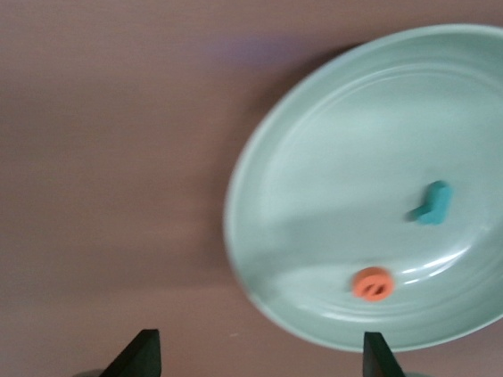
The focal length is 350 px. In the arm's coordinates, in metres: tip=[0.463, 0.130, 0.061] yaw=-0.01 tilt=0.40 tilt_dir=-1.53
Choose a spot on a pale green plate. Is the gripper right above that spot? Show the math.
Pale green plate: pixel (462, 105)
Spot straight below the gripper: (266, 269)
Gap right in the picture ≈ 0.101 m
Gap up in the picture ≈ 0.095 m
Picture right, in the arm's axes = (cos(yaw), sin(yaw)) = (cos(-0.01), sin(-0.01)) = (1.000, -0.010)
Picture up, in the arm's axes = (-sin(yaw), cos(yaw)) = (0.010, 1.000)
Move = gap right × picture right + gap up × picture up = 0.101 × (1.000, -0.010) + 0.095 × (0.010, 1.000) = (0.102, 0.094) m
Target = tip + move = (0.463, 0.130) + (0.102, 0.094) = (0.565, 0.224) m
Length of the move = √(0.102² + 0.094²) = 0.139 m
Lined up (within 0.02 m)? 0.139 ≥ 0.02, so no
